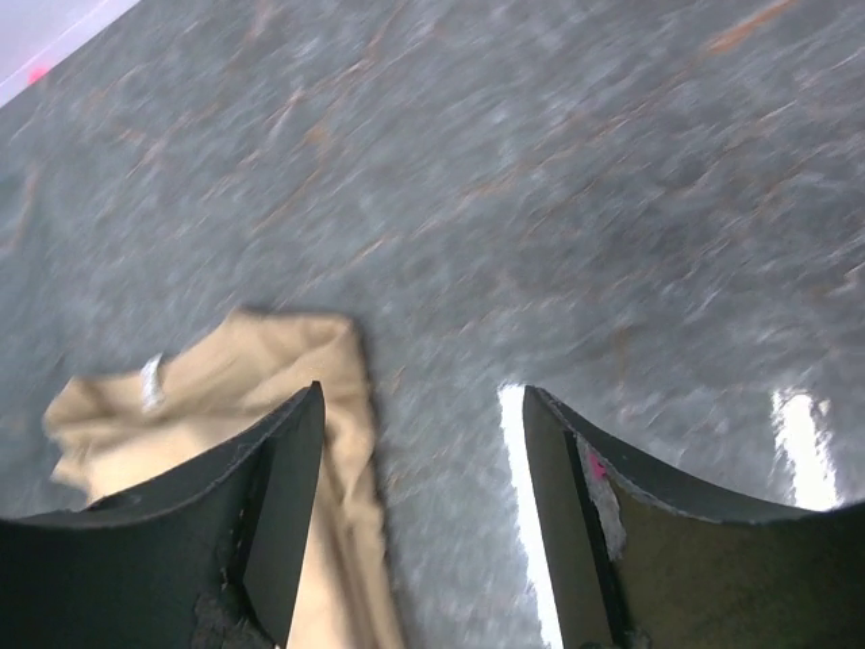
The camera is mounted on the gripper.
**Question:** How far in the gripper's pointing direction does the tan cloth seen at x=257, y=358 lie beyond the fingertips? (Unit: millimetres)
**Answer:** The tan cloth seen at x=257, y=358 is 96 millimetres ahead.

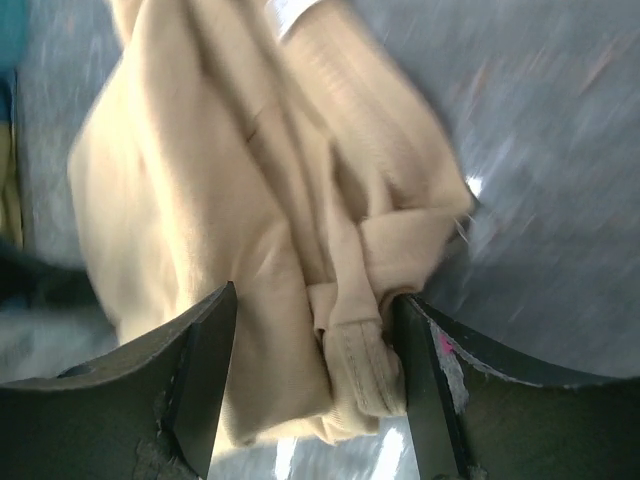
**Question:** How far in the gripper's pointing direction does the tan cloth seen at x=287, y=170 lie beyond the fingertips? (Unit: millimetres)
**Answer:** The tan cloth seen at x=287, y=170 is 42 millimetres ahead.

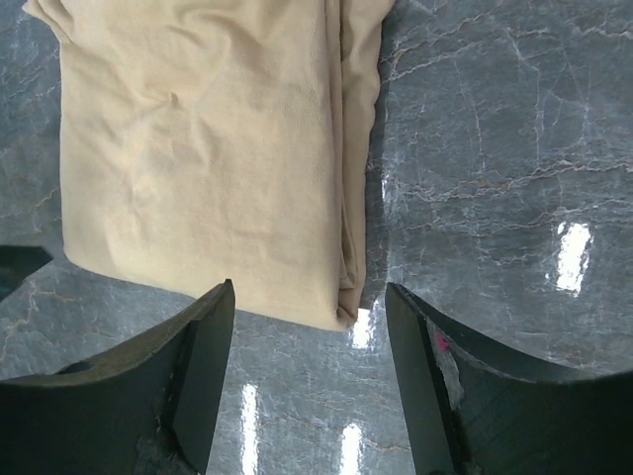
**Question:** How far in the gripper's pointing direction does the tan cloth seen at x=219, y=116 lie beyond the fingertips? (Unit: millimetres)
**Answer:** The tan cloth seen at x=219, y=116 is 92 millimetres ahead.

